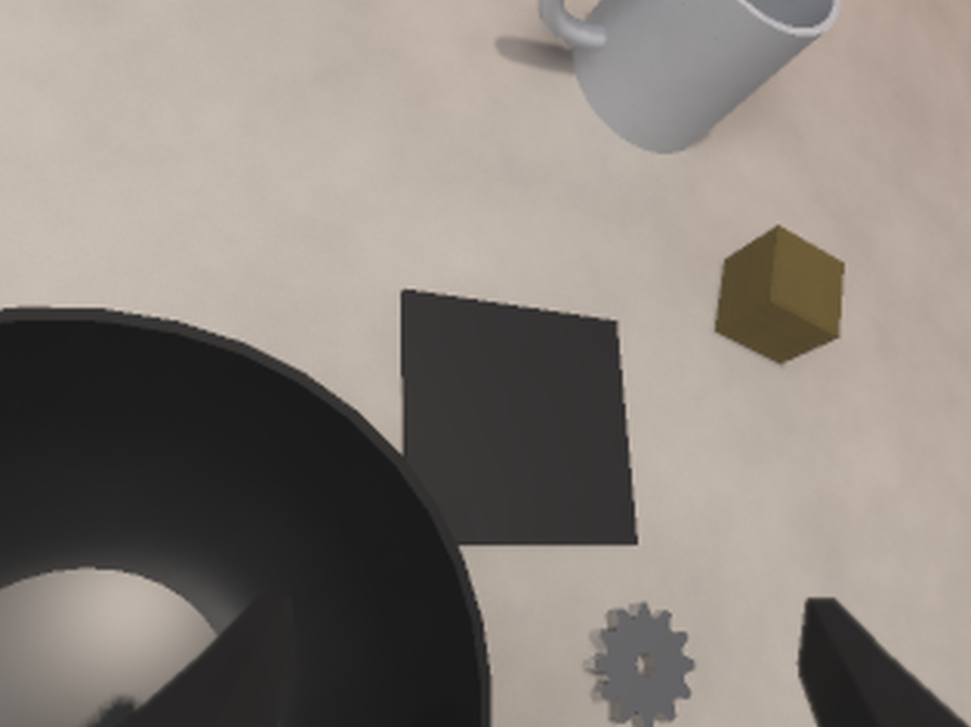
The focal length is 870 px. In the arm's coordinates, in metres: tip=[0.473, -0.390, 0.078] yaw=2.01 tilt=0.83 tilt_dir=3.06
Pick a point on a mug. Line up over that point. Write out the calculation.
Mug: at (688, 16)
Where the gripper would land if lowered straight down: (303, 662)
Offset right in the picture ≈ 0.102 m
Offset up in the picture ≈ 0.219 m
Picture right, in the arm's axes = (cos(yaw), sin(yaw)) = (cos(2.01), sin(2.01)) = (-0.425, 0.905)
Picture up, in the arm's axes = (-sin(yaw), cos(yaw)) = (-0.905, -0.425)
Move = offset right × picture right + offset up × picture up = 0.102 × (-0.425, 0.905) + 0.219 × (-0.905, -0.425) = (-0.242, -0.001) m
New position = tip + move = (0.473, -0.390) + (-0.242, -0.001) = (0.231, -0.391) m
Length of the move = √((-0.242)² + (-0.001)²) = 0.242 m
Lined up before moving (within 0.02 m)? 0.242 ≥ 0.02, so no
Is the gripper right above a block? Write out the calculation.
Block: at (781, 297)
Where the gripper would land if lowered straight down: (303, 662)
Offset right in the picture ≈ 0.160 m
Offset up in the picture ≈ 0.135 m
Picture right, in the arm's axes = (cos(yaw), sin(yaw)) = (cos(2.01), sin(2.01)) = (-0.425, 0.905)
Picture up, in the arm's axes = (-sin(yaw), cos(yaw)) = (-0.905, -0.425)
Move = offset right × picture right + offset up × picture up = 0.160 × (-0.425, 0.905) + 0.135 × (-0.905, -0.425) = (-0.190, 0.087) m
New position = tip + move = (0.473, -0.390) + (-0.190, 0.087) = (0.283, -0.303) m
Length of the move = √((-0.190)² + 0.087²) = 0.209 m
Lined up (within 0.02 m)? 0.209 ≥ 0.02, so no
